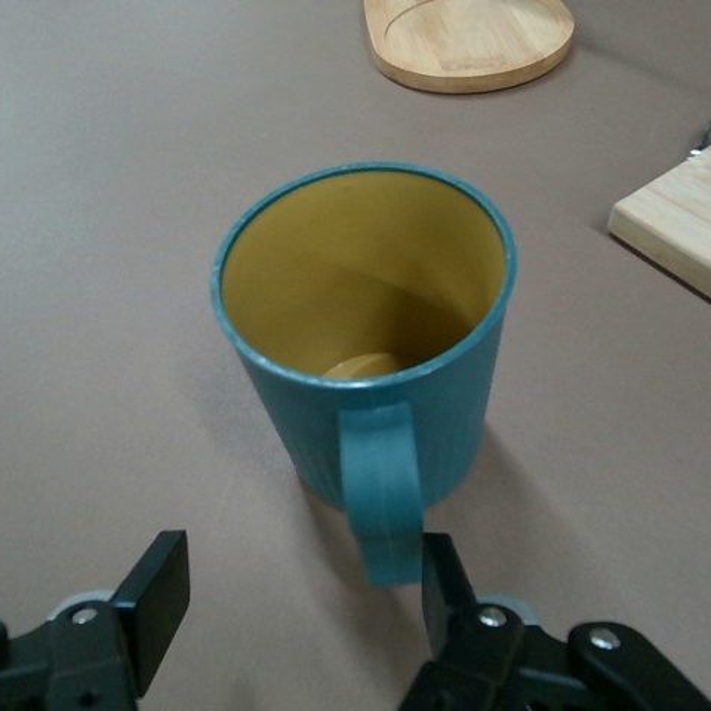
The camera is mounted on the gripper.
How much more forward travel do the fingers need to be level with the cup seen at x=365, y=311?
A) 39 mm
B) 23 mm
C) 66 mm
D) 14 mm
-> C
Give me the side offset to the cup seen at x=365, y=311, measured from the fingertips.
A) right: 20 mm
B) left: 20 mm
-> A
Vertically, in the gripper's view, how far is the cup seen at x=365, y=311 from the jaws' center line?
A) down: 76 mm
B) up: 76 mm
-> B
